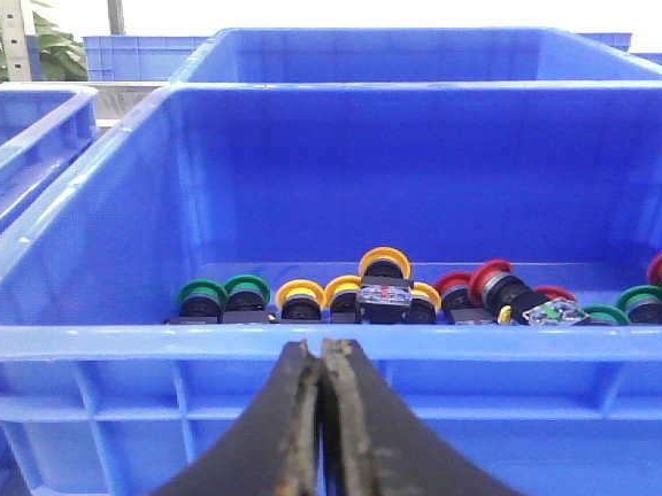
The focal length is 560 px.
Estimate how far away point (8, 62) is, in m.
1.217
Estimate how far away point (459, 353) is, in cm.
16.5
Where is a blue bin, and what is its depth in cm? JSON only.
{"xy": [12, 149], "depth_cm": 31.6}
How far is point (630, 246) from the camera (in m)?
0.501
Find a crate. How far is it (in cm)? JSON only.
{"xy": [239, 54], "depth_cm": 72.8}
